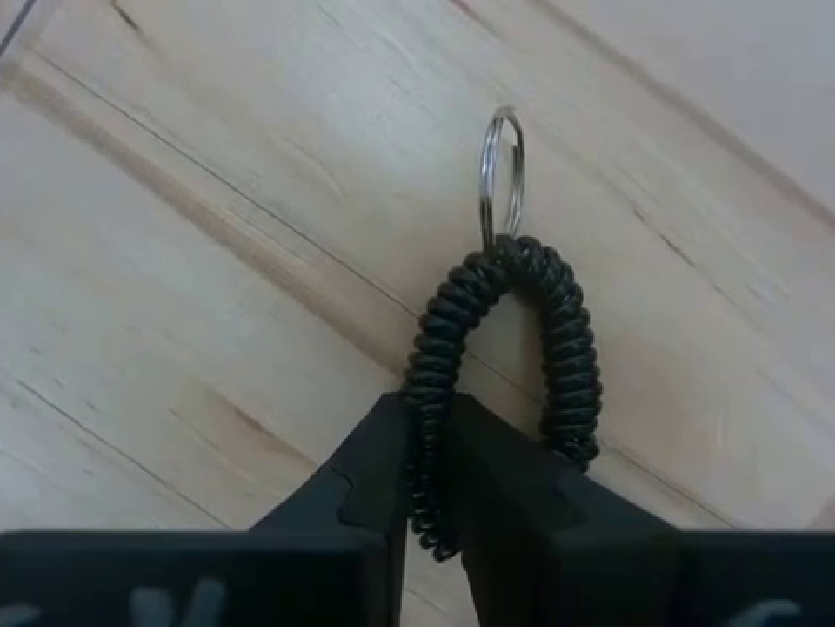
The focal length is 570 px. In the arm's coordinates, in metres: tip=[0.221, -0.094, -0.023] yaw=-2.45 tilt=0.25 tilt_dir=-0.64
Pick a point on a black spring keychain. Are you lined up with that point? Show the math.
Black spring keychain: at (512, 331)
Spot straight below the gripper: (428, 414)
Offset right in the picture ≈ 0.015 m
Offset up in the picture ≈ 0.018 m
Picture right, in the arm's axes = (cos(yaw), sin(yaw)) = (cos(-2.45), sin(-2.45)) = (-0.770, -0.638)
Picture up, in the arm's axes = (-sin(yaw), cos(yaw)) = (0.638, -0.770)
Move = offset right × picture right + offset up × picture up = 0.015 × (-0.770, -0.638) + 0.018 × (0.638, -0.770) = (0.000, -0.023) m
Target = tip + move = (0.221, -0.094) + (0.000, -0.023) = (0.221, -0.117) m
Length of the move = √(0.000² + (-0.023)²) = 0.023 m
Lined up (within 0.02 m)? 0.023 ≥ 0.02, so no
